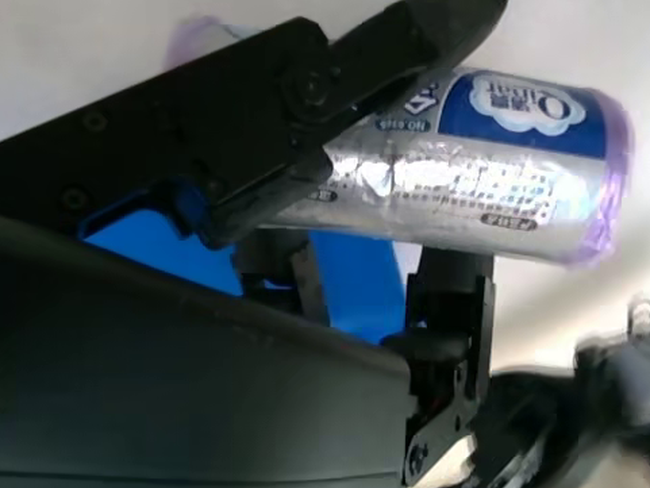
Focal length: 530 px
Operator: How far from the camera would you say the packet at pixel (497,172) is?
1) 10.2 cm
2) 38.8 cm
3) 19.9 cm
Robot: 1)
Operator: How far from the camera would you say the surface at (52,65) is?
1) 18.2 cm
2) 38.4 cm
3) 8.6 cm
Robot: 1)
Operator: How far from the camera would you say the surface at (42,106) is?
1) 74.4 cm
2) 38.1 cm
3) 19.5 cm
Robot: 3)
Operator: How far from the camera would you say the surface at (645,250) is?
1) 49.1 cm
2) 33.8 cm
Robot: 2)
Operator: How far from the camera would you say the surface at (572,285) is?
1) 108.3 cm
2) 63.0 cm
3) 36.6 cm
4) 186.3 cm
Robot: 3)
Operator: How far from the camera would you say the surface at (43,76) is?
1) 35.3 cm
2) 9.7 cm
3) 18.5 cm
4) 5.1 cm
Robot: 3)
